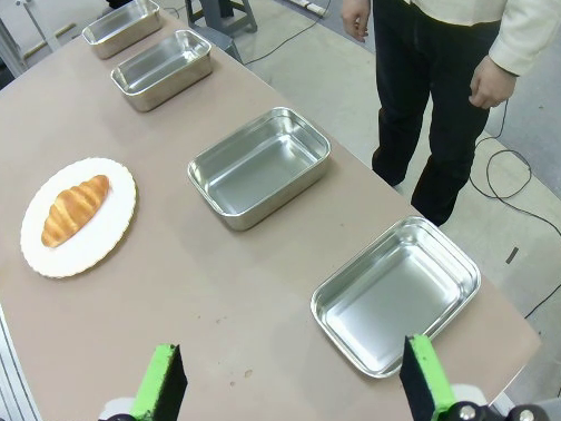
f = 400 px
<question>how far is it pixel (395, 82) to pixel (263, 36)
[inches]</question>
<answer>61.5 in</answer>
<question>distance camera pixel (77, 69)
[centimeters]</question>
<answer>84.4 cm</answer>
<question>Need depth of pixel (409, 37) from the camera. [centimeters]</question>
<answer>87.1 cm</answer>
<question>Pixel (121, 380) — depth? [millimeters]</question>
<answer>460 mm</answer>
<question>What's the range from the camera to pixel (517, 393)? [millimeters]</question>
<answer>1139 mm</answer>
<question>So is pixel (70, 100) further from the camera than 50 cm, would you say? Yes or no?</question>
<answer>yes</answer>
